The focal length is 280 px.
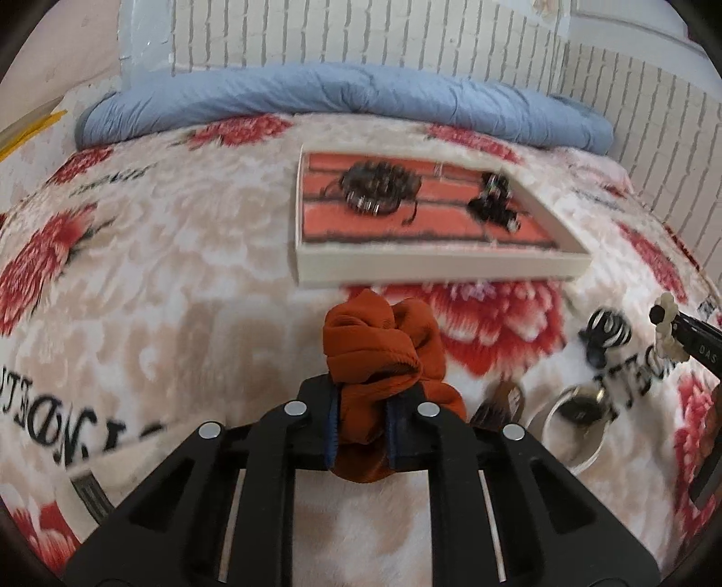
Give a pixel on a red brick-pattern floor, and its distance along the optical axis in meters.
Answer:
(444, 222), 0.294 meters

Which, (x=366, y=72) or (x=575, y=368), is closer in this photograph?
(x=575, y=368)

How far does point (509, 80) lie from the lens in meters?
0.911

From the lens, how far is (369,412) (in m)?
0.082

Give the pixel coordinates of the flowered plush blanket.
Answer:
(181,280)

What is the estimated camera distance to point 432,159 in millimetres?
384

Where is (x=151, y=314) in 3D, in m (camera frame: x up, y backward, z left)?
(-0.020, -0.169, 0.160)

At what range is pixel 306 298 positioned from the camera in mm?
202

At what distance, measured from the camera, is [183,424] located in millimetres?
121

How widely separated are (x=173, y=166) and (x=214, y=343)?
0.389 m

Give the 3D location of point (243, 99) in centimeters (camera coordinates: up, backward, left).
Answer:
(49.5, -56.6, 30.8)

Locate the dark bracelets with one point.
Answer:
[375,190]

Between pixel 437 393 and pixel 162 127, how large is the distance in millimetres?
901

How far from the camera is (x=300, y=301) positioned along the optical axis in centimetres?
19.9

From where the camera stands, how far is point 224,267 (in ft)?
0.693

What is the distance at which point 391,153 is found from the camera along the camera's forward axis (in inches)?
14.50

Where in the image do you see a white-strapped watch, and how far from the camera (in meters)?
(573, 434), 0.136 meters

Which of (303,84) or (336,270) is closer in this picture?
(336,270)

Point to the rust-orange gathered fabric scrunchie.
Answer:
(384, 343)

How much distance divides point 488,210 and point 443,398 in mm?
281

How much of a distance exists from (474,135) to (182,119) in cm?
82.4

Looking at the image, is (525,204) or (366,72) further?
(366,72)
